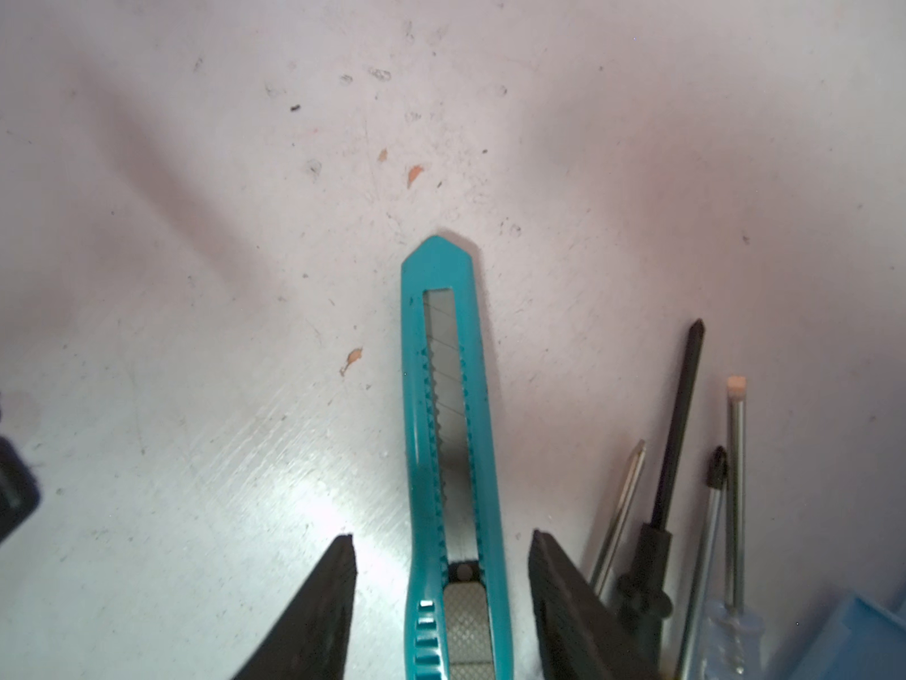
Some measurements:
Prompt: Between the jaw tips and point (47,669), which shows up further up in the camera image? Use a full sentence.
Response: In the camera image, the jaw tips appear further up.

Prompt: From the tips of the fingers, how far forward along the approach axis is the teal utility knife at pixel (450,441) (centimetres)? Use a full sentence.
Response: Measured along the approach axis, the fingertips are short of the teal utility knife at pixel (450,441) by 4.0 cm.

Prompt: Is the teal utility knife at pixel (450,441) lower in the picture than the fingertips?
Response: No.

